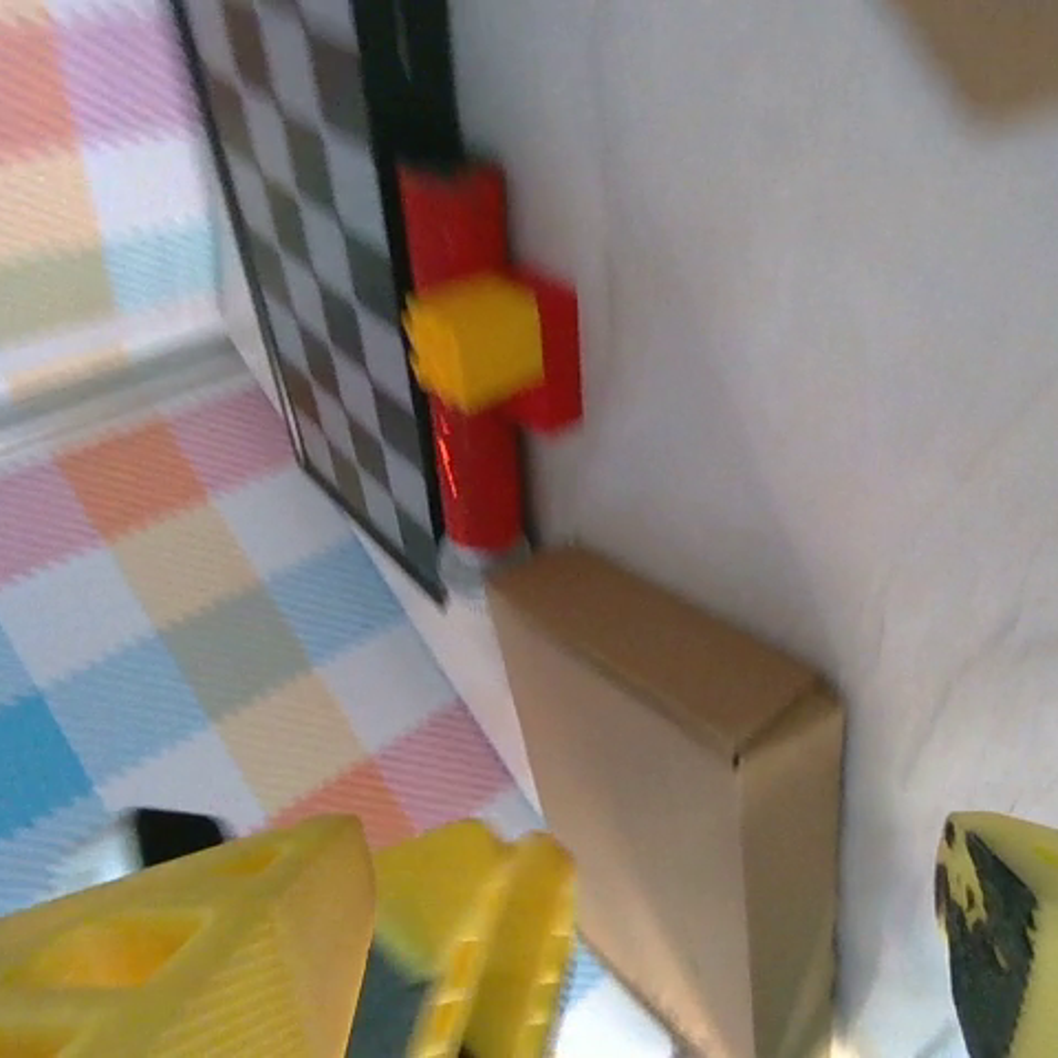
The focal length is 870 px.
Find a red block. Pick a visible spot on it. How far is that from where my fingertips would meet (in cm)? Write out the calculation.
Where the fingertips would meet: pixel (651, 858), depth ≈ 9.3 cm
Red block: pixel (455, 208), depth ≈ 32.8 cm
Forward = object depth − fingertip depth = 32.8 − 9.3 = 23.5 cm
Right of the fingertips ≈ -7.1 cm
Down from the fingertips ≈ -15.8 cm
Total distance = √(forward² + right² + down²) = √(23.5² + (-7.1)² + (-15.8)²) = 29.2 cm
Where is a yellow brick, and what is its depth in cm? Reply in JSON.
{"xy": [474, 331], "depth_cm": 32.1}
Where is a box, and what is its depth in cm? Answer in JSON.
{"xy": [684, 743], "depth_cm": 32.6}
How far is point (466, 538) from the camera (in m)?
0.43
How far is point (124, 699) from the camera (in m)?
0.66
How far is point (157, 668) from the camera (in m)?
0.68
